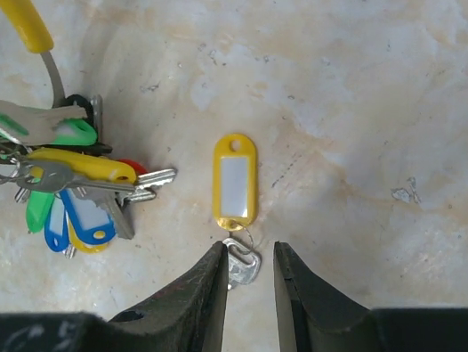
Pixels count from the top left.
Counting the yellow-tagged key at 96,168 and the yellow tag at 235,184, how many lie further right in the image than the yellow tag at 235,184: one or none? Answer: None
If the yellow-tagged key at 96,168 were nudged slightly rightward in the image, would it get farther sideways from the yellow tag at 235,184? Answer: No
